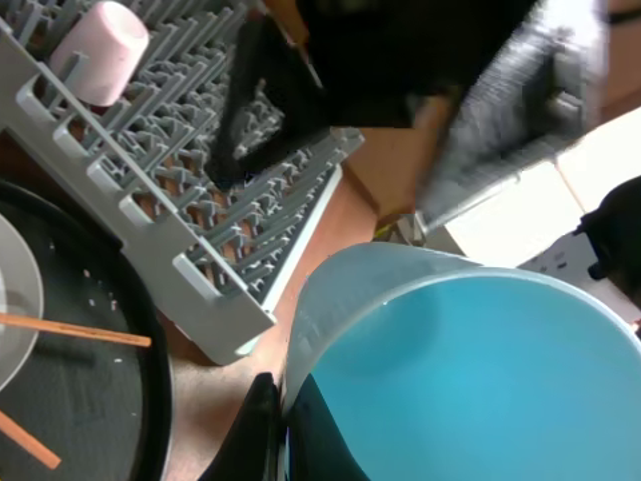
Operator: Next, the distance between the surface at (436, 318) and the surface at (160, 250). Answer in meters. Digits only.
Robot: 0.312
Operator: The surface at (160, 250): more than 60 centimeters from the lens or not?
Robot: no
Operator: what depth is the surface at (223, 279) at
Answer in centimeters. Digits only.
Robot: 42.4
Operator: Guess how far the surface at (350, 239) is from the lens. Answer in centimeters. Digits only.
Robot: 80.7
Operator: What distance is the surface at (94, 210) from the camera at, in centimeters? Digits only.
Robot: 38.7
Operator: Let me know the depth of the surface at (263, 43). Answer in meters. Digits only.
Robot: 0.190
